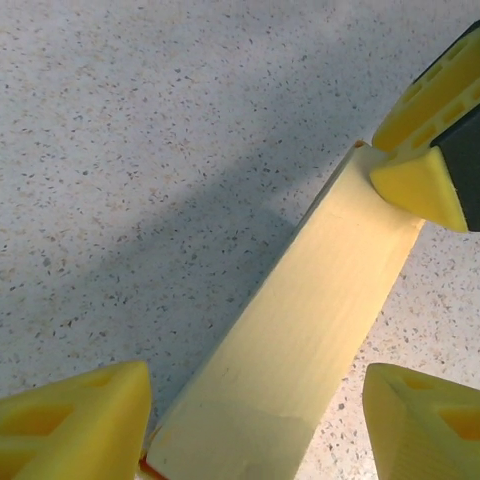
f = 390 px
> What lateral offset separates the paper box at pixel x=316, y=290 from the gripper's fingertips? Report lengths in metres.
right: 0.021 m
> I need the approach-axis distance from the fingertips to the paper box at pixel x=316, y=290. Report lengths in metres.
about 0.050 m
